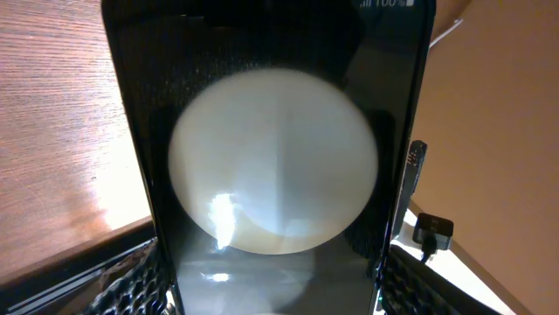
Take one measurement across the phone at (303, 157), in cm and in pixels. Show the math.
Actual size: about 7.3 cm
Edges: (137, 157), (405, 157)
Apparent size = 405 - 137 = 268 px
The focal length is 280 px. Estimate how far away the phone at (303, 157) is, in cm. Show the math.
Depth = focal length * actual size / apparent size = 280 * 7.3 / 268 = 7.6 cm
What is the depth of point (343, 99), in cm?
7.1
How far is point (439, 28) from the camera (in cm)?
66.2
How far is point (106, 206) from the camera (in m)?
0.282
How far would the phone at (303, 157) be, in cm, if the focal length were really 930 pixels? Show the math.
Depth = focal length * actual size / apparent size = 930 * 7.3 / 268 = 25.3 cm
